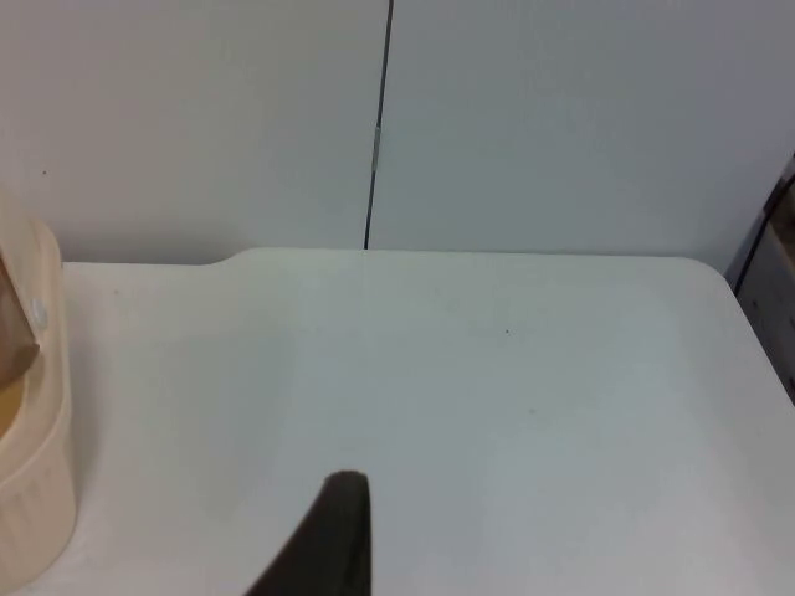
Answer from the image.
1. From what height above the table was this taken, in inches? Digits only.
19.6
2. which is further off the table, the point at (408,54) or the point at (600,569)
point at (408,54)
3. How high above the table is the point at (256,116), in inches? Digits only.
6.1
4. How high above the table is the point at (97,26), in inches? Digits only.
9.0
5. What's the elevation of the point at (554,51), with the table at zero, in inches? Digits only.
9.2
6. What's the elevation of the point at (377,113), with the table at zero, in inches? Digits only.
6.5
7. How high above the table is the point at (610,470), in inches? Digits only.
0.0
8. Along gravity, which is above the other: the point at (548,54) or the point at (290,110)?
point at (548,54)
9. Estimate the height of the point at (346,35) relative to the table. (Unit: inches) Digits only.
9.3
